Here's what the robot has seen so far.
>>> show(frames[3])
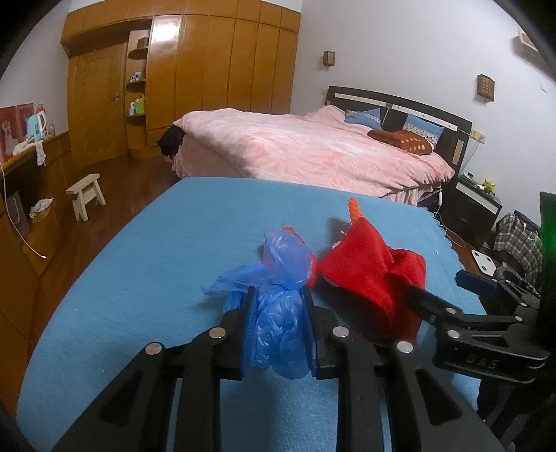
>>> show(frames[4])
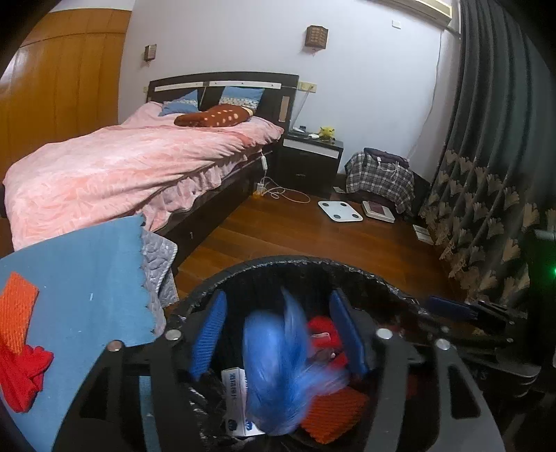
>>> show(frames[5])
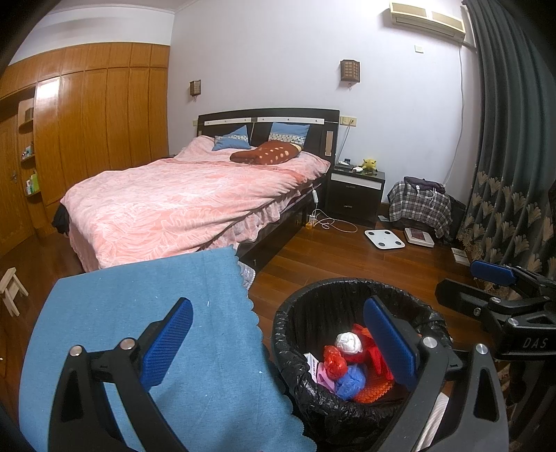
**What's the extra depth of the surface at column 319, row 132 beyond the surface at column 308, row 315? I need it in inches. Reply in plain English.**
Close to 59.8 inches.

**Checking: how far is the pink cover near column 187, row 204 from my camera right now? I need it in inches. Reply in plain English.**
Depth: 32.2 inches.

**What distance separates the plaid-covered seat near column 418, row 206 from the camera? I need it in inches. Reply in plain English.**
It's roughly 63.2 inches from the lens.

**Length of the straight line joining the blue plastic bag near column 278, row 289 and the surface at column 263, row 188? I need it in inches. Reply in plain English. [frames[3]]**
About 13.0 inches apart.

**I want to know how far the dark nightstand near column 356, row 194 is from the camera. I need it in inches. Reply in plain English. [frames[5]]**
Estimated at 68.6 inches.

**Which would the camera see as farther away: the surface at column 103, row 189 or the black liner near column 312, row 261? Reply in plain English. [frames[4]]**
I think the surface at column 103, row 189.

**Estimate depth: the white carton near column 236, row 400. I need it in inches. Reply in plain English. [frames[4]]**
It's 8.5 inches away.

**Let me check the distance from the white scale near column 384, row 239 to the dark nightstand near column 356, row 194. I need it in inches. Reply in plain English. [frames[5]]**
~17.6 inches

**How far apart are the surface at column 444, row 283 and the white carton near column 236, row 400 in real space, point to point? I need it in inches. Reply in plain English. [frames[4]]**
Somewhere around 57.3 inches.

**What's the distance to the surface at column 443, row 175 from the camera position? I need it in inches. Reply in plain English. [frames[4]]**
Roughly 51.0 inches from the viewpoint.

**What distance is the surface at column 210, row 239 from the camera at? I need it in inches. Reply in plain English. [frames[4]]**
44.2 inches or so.

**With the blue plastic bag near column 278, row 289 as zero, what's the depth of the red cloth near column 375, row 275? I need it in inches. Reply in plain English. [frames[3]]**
Approximately 2.4 inches.

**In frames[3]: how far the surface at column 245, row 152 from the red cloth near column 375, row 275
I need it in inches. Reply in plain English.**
They're about 21.0 inches apart.

